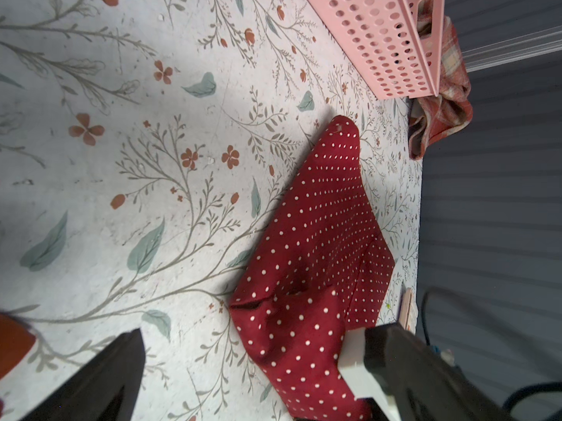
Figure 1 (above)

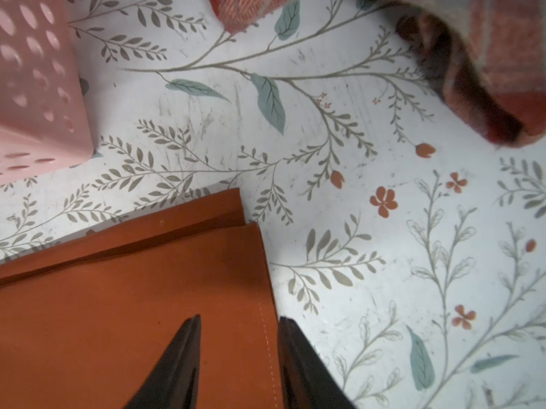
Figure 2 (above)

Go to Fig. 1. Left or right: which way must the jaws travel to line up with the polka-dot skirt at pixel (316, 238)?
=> right
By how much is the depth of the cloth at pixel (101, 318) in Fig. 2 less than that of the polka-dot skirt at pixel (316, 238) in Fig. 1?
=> 4.7 inches
